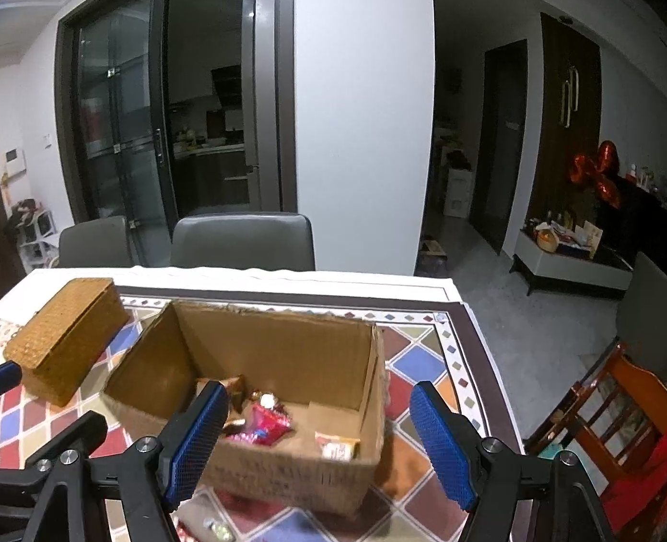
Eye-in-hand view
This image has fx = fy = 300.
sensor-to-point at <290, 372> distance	32.3 centimetres
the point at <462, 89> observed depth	298.1 centimetres
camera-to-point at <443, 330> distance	49.5 centimetres
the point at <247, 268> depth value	68.9 centimetres
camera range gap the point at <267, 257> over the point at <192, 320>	38.2 centimetres
